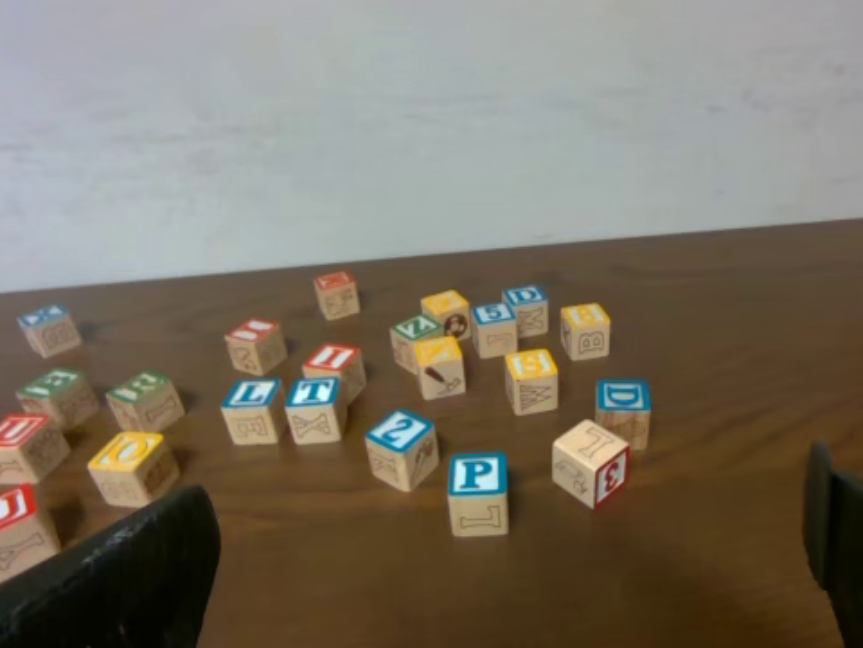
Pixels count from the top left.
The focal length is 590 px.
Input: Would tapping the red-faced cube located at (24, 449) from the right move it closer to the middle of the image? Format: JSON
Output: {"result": "no"}
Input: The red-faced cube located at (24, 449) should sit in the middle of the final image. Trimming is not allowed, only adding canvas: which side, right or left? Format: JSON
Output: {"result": "left"}
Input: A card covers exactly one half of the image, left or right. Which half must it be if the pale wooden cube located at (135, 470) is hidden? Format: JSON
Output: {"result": "left"}
